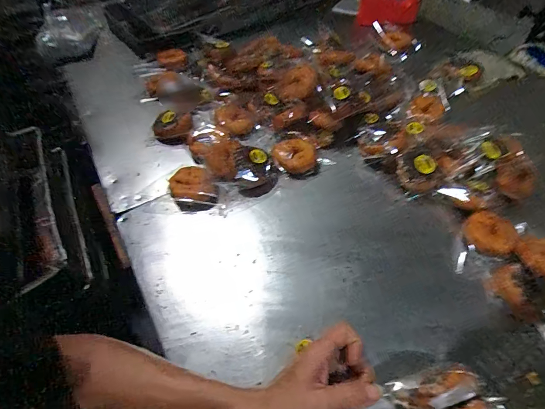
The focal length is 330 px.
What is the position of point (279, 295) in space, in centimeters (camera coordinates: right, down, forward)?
(1.2, 15.4, 56.5)

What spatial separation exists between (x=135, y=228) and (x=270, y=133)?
0.380m

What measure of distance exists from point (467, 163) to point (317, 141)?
314mm

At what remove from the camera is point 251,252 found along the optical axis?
61.8cm

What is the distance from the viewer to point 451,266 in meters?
0.593

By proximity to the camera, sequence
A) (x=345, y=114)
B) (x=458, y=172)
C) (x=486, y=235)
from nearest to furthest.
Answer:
(x=486, y=235)
(x=458, y=172)
(x=345, y=114)

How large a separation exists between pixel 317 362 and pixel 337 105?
61.3 cm

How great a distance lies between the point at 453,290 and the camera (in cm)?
56.9

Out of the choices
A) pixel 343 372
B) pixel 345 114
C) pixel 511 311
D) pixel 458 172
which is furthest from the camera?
pixel 345 114

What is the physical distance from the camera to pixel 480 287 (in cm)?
56.3

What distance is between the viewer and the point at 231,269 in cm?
60.3

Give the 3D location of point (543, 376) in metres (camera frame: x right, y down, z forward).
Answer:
(0.394, 0.250, 0.486)

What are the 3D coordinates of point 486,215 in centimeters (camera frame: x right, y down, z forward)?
(39.9, 2.0, 62.3)

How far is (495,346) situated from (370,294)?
0.645 feet

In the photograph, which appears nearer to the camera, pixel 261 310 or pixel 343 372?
pixel 343 372

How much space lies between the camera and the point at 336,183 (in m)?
0.726

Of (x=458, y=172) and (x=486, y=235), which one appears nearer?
(x=486, y=235)

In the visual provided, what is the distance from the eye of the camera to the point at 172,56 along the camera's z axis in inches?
42.42

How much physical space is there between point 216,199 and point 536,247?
1.891ft

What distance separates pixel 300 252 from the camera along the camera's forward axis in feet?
2.043

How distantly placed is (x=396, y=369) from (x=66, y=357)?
0.428 m

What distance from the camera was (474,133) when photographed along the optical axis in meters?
0.682

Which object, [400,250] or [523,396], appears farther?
[400,250]
